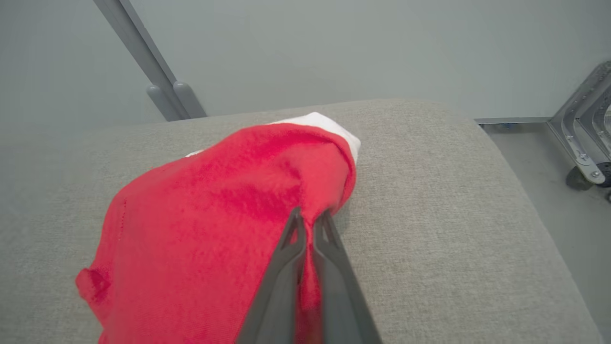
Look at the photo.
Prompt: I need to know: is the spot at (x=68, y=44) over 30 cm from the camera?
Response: Yes.

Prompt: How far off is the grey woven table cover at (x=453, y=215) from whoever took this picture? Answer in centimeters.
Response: The depth is 18.7 cm.

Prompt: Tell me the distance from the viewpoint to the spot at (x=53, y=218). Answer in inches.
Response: About 8.5 in from the camera.

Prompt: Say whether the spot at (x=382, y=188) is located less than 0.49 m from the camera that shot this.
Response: Yes.

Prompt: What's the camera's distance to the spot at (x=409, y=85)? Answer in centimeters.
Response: Somewhere near 53.9 cm.

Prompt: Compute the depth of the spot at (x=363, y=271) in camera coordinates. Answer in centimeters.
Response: It's 16.7 cm away.

